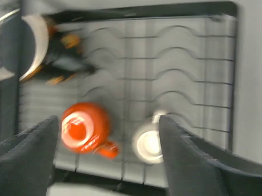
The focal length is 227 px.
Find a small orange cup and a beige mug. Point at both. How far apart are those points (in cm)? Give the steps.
Small orange cup: pixel (81, 127), depth ≈ 34.7 cm
Beige mug: pixel (148, 145), depth ≈ 31.7 cm
Gap across the image ≈ 10.0 cm
Depth gap = 34.7 − 31.7 = 3.0 cm
Straight-line distance = √(gap across the image² + depth gap²) = √(10.0² + 3.0²) = 10.4 cm
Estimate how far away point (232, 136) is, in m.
0.33
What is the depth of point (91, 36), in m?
0.41
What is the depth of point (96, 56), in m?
0.41
